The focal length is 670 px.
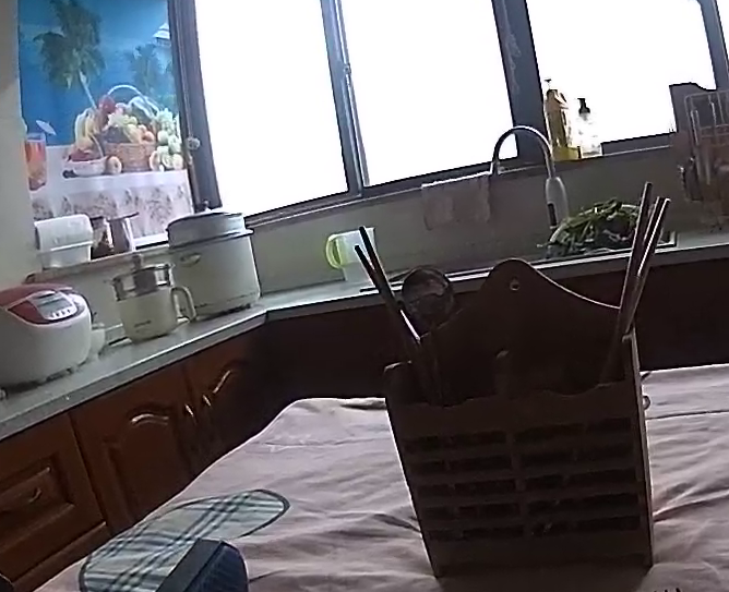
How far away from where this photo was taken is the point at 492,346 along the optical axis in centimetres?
42.2

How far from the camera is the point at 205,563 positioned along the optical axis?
10.4 cm

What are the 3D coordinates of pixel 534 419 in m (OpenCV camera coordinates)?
(0.094, 0.069, 0.362)

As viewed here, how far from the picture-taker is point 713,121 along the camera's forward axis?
1.601m

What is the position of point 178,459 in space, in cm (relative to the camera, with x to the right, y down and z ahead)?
(-43.6, 35.8, 146.7)

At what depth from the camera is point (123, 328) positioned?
1.802 meters

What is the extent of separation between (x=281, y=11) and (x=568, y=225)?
1.536m

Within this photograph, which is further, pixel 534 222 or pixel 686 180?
pixel 534 222

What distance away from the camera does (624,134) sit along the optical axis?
6.704 ft

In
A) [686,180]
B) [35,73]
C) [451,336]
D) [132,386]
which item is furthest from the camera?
[35,73]

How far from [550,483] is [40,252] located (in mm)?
1834

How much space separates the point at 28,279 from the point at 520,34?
174.3 centimetres

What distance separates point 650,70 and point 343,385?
1.404 metres

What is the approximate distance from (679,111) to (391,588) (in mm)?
1732

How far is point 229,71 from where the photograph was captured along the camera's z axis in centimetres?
268.4

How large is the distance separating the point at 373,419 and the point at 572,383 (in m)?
0.406

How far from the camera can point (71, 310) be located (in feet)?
4.774

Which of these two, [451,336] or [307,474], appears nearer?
[451,336]

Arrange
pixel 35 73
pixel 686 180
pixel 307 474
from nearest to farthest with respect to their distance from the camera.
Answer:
1. pixel 307 474
2. pixel 686 180
3. pixel 35 73

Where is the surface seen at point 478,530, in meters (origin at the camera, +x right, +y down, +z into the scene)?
(0.066, 0.143, 0.389)

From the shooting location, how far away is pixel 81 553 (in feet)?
3.849

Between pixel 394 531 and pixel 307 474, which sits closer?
pixel 394 531

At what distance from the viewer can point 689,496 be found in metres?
0.408
